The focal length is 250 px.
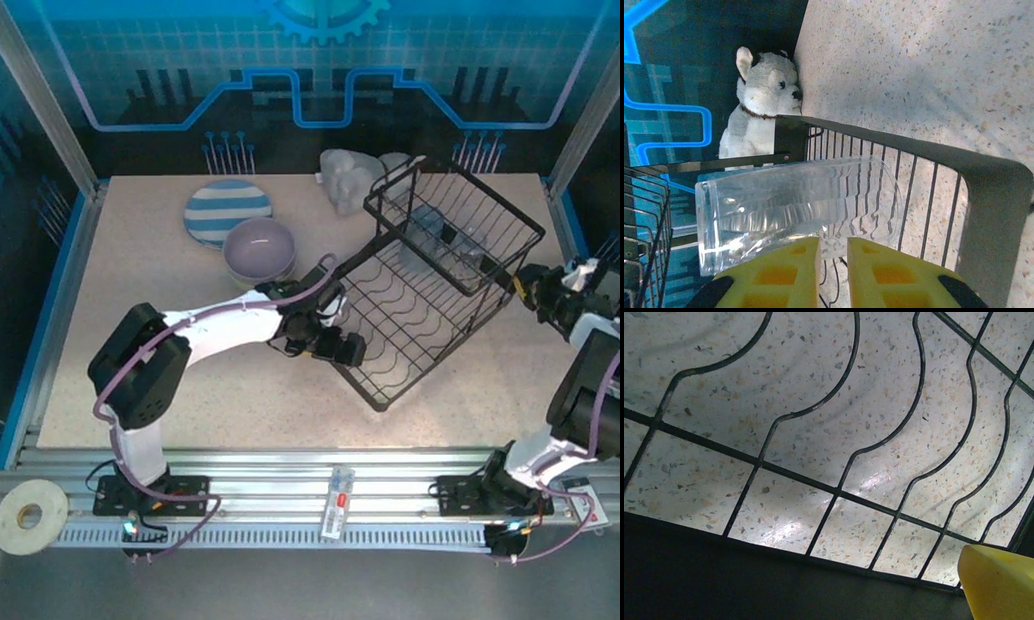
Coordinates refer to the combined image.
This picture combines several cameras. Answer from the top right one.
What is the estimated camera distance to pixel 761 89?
39.6 centimetres

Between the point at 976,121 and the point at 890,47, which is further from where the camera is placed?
the point at 890,47

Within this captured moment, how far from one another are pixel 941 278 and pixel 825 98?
0.319 m

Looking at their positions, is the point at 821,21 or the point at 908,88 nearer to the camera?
the point at 908,88

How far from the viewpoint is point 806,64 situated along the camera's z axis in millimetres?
414

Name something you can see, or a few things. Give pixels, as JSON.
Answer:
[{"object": "cup", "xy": [797, 209]}]

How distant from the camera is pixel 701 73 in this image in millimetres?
448

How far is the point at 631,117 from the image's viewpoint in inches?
18.91

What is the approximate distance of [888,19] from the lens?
233mm

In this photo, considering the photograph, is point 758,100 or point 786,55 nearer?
point 758,100

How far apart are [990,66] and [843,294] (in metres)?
0.311

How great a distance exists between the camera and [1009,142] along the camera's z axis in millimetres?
146

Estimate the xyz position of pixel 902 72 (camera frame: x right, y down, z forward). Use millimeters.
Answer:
(64, -74, 220)

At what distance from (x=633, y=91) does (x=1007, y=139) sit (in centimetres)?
54.9

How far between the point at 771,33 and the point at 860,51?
0.220m

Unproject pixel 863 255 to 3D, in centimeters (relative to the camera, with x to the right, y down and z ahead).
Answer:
(1.0, 2.9, 7.5)

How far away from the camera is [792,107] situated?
1.402 ft

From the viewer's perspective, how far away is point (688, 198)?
30.04 inches
